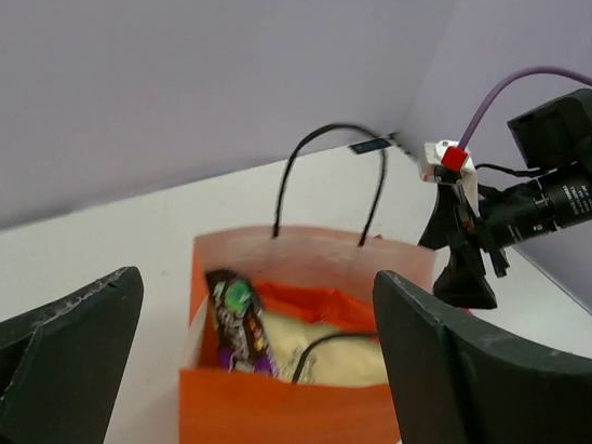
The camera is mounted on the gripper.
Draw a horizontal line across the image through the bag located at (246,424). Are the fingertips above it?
yes
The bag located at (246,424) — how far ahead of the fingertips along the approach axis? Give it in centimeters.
0.9 centimeters
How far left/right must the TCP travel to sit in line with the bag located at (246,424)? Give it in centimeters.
left by 1.3 centimeters
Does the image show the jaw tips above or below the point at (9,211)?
below
